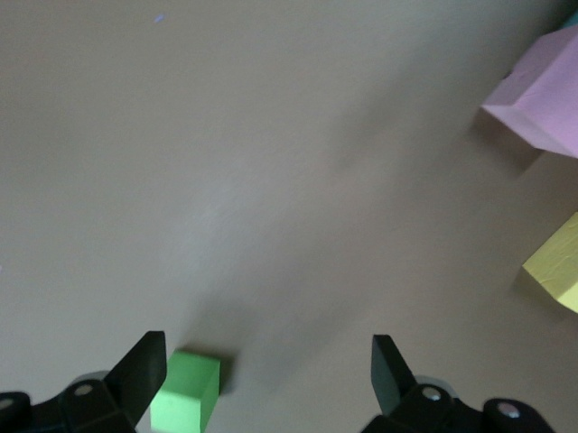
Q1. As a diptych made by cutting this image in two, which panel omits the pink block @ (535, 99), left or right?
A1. left

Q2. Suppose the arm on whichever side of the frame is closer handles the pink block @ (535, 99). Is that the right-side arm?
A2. yes

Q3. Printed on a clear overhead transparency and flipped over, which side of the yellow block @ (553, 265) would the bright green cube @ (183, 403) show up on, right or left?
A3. right

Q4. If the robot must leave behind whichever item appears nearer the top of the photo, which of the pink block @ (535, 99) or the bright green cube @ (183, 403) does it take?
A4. the bright green cube

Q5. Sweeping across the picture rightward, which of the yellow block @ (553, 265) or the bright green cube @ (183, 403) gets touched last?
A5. the yellow block

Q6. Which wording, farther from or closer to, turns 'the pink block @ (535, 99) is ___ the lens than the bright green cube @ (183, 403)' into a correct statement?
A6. closer to

